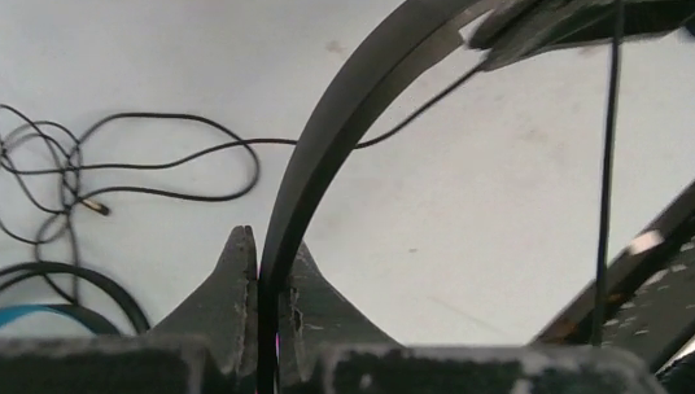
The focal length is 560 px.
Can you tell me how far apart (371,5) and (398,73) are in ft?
1.266

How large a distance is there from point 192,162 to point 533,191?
0.268 m

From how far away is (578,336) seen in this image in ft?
1.435

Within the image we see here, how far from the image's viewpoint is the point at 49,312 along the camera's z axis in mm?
390

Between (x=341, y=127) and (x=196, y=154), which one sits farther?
(x=196, y=154)

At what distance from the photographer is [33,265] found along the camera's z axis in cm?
41.7

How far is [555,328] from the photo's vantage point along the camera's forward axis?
438mm

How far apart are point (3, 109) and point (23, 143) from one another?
3.6 centimetres

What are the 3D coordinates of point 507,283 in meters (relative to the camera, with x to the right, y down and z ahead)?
(0.118, 0.064, 0.440)

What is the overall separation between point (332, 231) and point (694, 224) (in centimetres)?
26.9

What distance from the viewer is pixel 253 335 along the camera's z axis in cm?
7.7

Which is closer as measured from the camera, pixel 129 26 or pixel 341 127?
pixel 341 127

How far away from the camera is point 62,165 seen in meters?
0.436

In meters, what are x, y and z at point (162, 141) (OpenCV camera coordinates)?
(-0.152, -0.045, 0.441)

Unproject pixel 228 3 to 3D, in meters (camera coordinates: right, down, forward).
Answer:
(-0.101, -0.164, 0.454)

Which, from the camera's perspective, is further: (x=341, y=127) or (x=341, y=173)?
(x=341, y=173)

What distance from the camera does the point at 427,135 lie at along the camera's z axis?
44.9cm

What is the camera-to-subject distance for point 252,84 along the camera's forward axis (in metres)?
0.448

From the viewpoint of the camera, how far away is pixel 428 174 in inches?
17.55

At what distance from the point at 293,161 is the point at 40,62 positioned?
436 mm

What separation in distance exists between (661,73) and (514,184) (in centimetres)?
14.6
